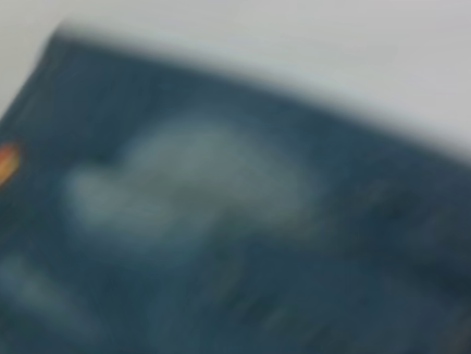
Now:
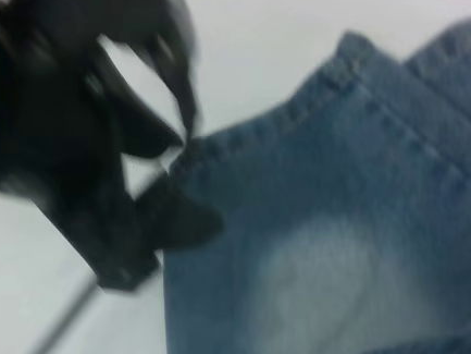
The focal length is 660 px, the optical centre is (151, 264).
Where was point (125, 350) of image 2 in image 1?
out of view
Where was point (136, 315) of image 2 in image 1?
out of view
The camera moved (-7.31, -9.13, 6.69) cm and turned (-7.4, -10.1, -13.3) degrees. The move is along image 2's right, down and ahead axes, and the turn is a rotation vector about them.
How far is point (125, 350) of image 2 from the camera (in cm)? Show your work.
Same point in image 1: out of view, so can't triangulate
Depth ≈ 42.5 cm
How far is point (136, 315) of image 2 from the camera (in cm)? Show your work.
Same point in image 1: out of view, so can't triangulate
Depth ≈ 43.0 cm
